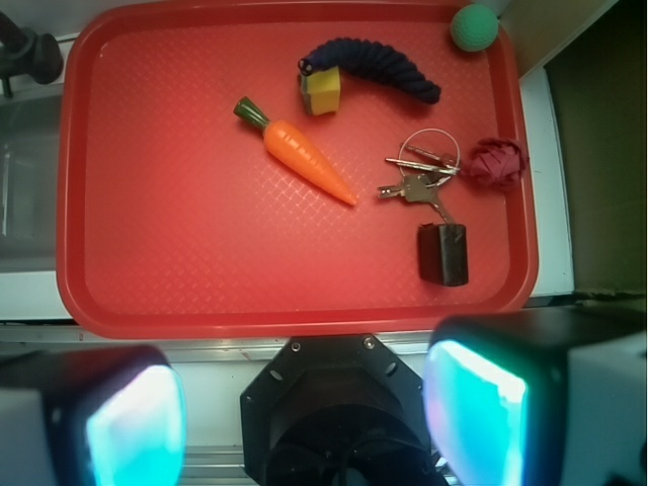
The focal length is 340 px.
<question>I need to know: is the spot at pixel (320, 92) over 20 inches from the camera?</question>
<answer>nope</answer>
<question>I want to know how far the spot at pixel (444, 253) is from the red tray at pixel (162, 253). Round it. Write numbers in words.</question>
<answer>nine inches</answer>
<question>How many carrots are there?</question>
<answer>There is one carrot.</answer>
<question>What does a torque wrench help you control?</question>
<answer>It helps you control how tightly a bolt or nut is turned.</answer>
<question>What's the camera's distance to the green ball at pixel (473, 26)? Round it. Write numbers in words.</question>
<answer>eleven inches</answer>
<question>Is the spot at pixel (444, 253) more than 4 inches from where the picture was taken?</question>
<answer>yep</answer>
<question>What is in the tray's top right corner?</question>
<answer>A green textured ball.</answer>
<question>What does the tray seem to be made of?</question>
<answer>It seems to be made of plastic.</answer>
